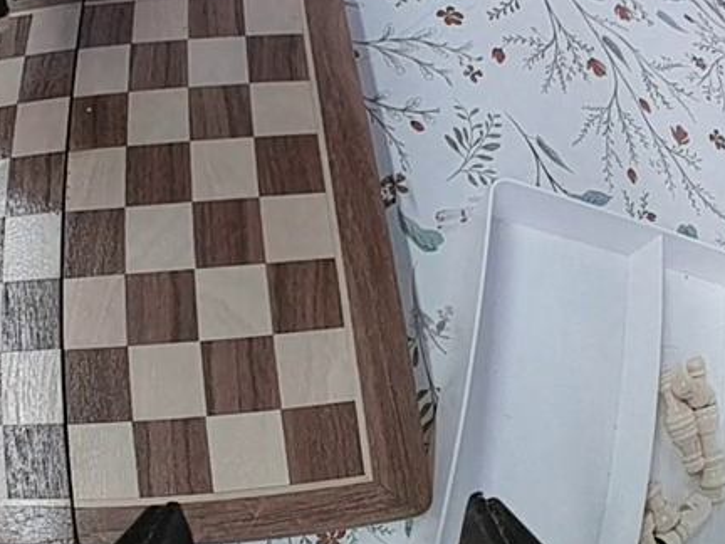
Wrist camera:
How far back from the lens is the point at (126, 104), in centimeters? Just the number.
24.6
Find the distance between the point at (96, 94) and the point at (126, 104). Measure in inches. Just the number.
0.7
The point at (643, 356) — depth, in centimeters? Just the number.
26.5
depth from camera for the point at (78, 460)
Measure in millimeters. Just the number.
198
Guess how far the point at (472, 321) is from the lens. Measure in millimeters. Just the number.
238
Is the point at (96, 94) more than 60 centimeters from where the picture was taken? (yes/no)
no
